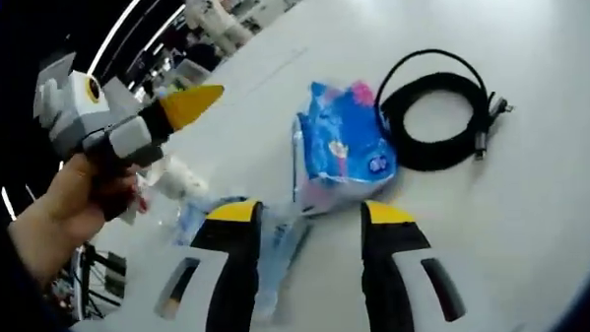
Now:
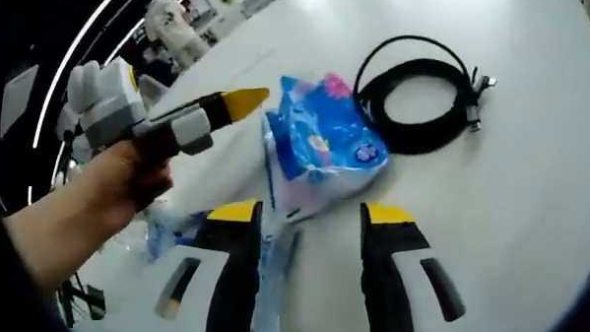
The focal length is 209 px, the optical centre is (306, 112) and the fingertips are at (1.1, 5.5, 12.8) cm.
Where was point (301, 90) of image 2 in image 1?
[330, 95]
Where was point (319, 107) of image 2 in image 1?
[346, 113]
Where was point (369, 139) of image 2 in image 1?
[383, 150]
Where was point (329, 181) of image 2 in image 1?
[339, 187]
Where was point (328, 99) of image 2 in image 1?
[355, 105]
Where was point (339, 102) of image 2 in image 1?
[364, 110]
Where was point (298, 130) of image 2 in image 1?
[321, 136]
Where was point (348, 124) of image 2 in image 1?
[368, 133]
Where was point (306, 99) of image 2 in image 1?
[335, 104]
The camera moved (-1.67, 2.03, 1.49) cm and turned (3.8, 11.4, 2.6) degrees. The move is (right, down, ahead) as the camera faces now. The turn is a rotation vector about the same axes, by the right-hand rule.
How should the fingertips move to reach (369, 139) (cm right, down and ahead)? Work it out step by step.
In image 1: (383, 150)
Lens distortion: too large to triangulate
Estimated depth: about 15.3 cm
Right of the camera: about 4.8 cm
Down from the camera: about 2.1 cm
Offset = (right, down, depth) - fingertips = (4.8, 2.1, 15.3) - (1.1, 5.5, 12.8) = (3.7, -3.4, 2.5) cm
Between the fingers? no
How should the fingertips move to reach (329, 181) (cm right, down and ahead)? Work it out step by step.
In image 1: (339, 187)
Lens distortion: small
With the camera's turn undone = (339, 187) rotated by (-3.8, -11.4, -2.6) degrees = (301, 201)
Disparity in x = 301 - 329 = -28 px
Pixels from centre = 301 - 306 = -5 px
Depth = (focal length * move right - pixels from centre * move ahead) / disparity = (209 * (-1.67) - (-5) * 1.49) / (-28) = (-349.03 - (-7.45)) / (-28) = -341.58 / (-28) = 12.2 cm
Right of the camera: about 1.4 cm
Down from the camera: about 4.2 cm
Offset = (right, down, depth) - fingertips = (1.4, 4.2, 12.2) - (1.1, 5.5, 12.8) = (0.3, -1.3, -0.6) cm
Between the fingers? maybe
